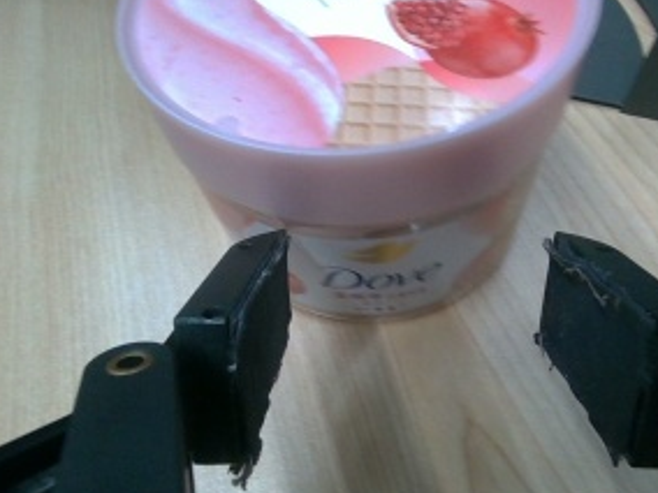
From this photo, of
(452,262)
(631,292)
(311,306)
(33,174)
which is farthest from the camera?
(33,174)

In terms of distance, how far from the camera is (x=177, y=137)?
93 mm

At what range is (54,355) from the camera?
0.144 meters

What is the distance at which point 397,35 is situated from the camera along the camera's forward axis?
0.092 metres

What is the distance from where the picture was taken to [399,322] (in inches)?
5.36

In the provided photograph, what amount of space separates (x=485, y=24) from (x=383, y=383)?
0.283ft

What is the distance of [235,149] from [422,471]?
0.085 m

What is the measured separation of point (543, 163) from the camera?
0.158m

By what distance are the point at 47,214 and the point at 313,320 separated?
0.098m

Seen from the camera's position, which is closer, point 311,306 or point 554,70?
point 554,70

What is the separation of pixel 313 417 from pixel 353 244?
2.02 inches

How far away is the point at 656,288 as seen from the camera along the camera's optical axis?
0.071 metres

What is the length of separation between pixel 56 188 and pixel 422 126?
14.3cm

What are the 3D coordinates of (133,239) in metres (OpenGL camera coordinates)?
(-0.061, 0.002, -0.162)

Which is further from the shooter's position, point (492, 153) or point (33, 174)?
point (33, 174)

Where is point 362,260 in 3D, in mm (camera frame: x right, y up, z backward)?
(7, -3, -105)

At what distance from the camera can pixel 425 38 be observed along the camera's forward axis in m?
0.091

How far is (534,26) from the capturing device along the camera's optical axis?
3.52 inches

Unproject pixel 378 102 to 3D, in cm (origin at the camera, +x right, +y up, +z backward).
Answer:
(0.8, 2.4, -8.4)

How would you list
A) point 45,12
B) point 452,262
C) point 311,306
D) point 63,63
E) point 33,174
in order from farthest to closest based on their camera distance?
point 45,12
point 63,63
point 33,174
point 311,306
point 452,262

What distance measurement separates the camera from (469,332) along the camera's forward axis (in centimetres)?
13.2

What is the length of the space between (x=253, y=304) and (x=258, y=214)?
0.067 feet
